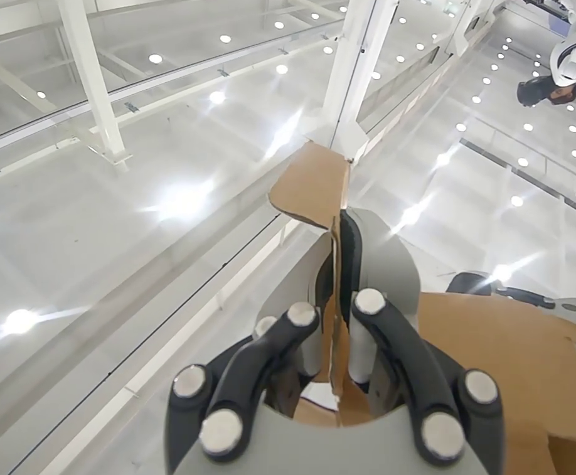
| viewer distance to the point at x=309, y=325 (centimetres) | 8.5 |
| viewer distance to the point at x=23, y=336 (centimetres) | 381.9 |
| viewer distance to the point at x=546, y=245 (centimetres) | 425.4 |
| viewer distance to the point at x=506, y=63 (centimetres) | 636.7 |
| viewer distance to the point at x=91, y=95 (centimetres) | 360.0 |
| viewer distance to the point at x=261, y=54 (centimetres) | 567.9 |
